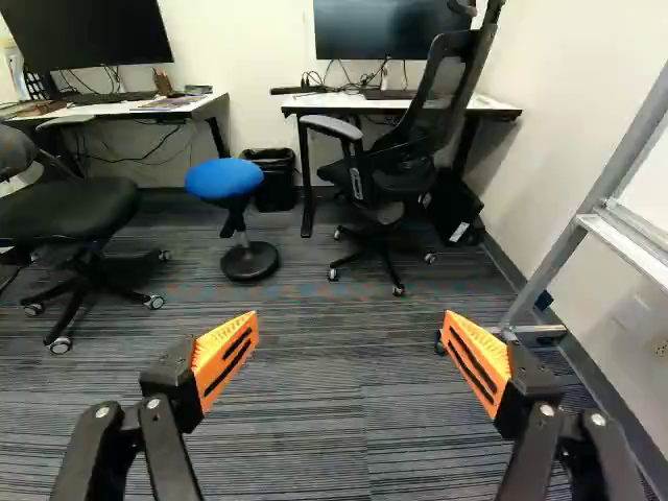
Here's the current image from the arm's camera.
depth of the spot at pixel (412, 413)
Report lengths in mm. Approximately 898 millimeters.
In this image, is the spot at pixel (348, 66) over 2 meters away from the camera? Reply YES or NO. NO.
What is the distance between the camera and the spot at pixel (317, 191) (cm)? Approximately 210 centimeters.
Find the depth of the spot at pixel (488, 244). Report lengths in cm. Approximately 160 centimeters.
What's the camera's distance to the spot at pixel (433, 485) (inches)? Approximately 29 inches.
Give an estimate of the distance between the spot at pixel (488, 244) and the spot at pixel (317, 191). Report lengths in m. Approximately 1.35 meters.
